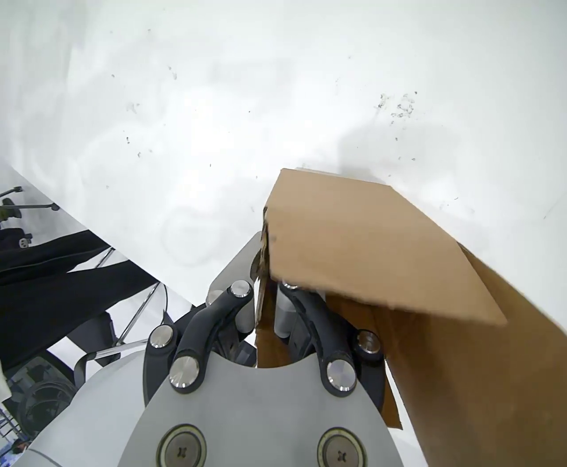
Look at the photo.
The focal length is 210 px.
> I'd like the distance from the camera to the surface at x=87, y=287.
The distance between the lens and the surface at x=87, y=287 is 54.9cm.
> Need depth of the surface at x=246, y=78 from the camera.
From the viewpoint of this photo, the surface at x=246, y=78 is 17.0cm away.
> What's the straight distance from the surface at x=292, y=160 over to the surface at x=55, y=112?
The segment joining the surface at x=292, y=160 and the surface at x=55, y=112 has a length of 31.0cm.
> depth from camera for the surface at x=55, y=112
Seen from the camera, the surface at x=55, y=112 lies at a depth of 25.5cm.
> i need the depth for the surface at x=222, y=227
From the lens, the surface at x=222, y=227 is about 22.2cm away.
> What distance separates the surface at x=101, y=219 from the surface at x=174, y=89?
The surface at x=101, y=219 and the surface at x=174, y=89 sit about 20.0cm from each other.
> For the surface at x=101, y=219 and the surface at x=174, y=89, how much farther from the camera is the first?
The surface at x=101, y=219 sits deeper in the scene than the surface at x=174, y=89, by 8.7cm.
